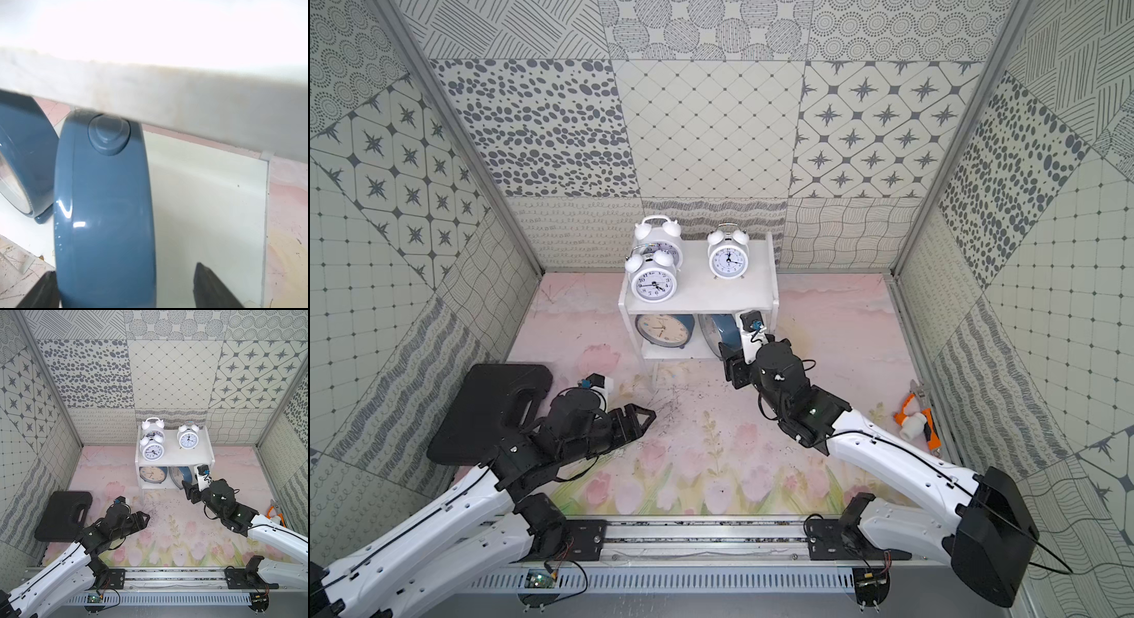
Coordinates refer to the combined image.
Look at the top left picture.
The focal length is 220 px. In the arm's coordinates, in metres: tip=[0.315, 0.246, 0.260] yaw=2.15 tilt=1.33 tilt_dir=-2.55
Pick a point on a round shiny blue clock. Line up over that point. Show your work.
Round shiny blue clock: pixel (107, 222)
Going straight down, the gripper lands at: (125, 280)
Error right in the picture ≈ -0.005 m
Error up in the picture ≈ 0.006 m
Picture right, in the arm's axes = (cos(yaw), sin(yaw)) = (cos(2.15), sin(2.15)) = (-0.547, 0.837)
Picture up, in the arm's axes = (-sin(yaw), cos(yaw)) = (-0.837, -0.547)
Move = error right * picture right + error up * picture up = -0.005 * (-0.547, 0.837) + 0.006 * (-0.837, -0.547) = (-0.002, -0.007) m
New position = tip + move = (0.315, 0.246) + (-0.002, -0.007) = (0.313, 0.239) m
Distance to move = sqrt((-0.002)^2 + (-0.007)^2) = 0.007 m
Already lined up (within 0.02 m)? 0.007 < 0.02, so yes
